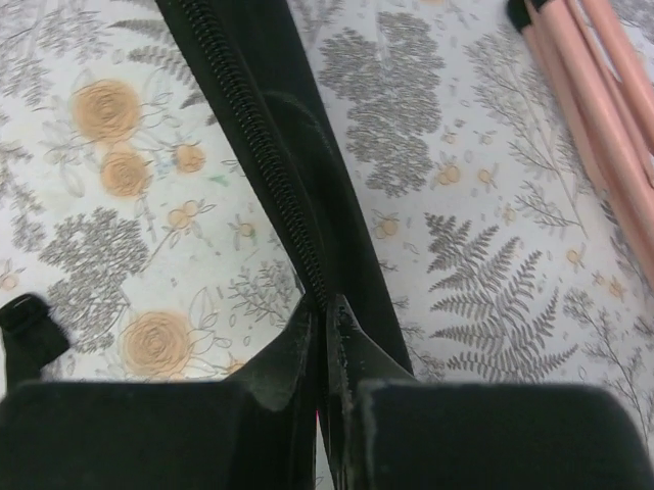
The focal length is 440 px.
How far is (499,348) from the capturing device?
303 millimetres

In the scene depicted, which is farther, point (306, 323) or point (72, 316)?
point (72, 316)

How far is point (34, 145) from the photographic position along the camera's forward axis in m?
0.26

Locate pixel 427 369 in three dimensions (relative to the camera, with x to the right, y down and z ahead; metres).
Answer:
(0.067, 0.083, 0.293)

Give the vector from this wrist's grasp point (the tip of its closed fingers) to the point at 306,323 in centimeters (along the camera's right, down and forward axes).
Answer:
(-0.4, 0.0, -3.6)

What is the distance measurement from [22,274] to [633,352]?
41.3 cm

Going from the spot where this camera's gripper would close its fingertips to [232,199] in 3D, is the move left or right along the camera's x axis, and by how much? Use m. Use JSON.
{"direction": "left", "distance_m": 0.059}

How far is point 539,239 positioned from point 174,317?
0.834 ft

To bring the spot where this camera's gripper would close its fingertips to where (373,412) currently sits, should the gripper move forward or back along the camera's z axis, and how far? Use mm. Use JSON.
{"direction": "back", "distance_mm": 116}

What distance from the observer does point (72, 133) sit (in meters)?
0.27

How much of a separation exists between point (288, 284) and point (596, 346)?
227mm

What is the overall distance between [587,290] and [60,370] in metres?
0.35

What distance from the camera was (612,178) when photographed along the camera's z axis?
0.30 metres

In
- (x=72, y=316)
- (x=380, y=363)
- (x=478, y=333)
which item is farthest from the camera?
(x=478, y=333)

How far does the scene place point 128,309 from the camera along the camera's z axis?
0.26m

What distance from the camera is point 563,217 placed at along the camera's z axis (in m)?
0.32

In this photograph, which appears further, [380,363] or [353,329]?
[353,329]

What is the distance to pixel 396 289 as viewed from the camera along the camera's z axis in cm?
29.4

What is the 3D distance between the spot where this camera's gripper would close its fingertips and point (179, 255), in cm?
15.3

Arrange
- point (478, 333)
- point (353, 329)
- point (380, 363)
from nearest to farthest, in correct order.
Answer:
point (380, 363), point (353, 329), point (478, 333)

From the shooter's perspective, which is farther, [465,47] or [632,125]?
[465,47]

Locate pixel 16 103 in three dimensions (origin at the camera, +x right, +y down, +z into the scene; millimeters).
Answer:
(-187, -85, 264)

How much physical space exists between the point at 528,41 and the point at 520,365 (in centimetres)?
23.6

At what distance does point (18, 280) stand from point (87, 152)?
8.5 centimetres

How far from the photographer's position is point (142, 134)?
275mm

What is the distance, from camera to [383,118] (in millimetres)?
303

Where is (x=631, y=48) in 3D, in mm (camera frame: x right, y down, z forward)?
(193, -125, 279)
